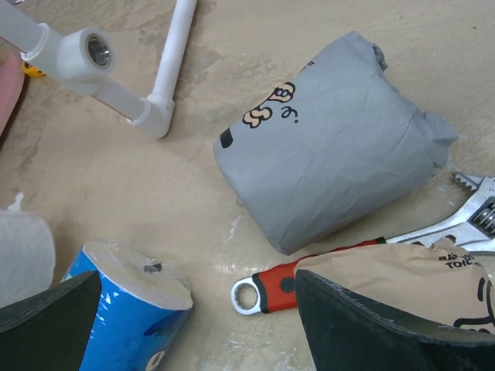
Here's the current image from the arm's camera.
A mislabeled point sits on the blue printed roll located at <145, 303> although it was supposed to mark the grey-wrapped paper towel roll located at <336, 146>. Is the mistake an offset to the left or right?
left
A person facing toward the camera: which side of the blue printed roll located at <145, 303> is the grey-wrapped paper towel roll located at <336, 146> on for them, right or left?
left
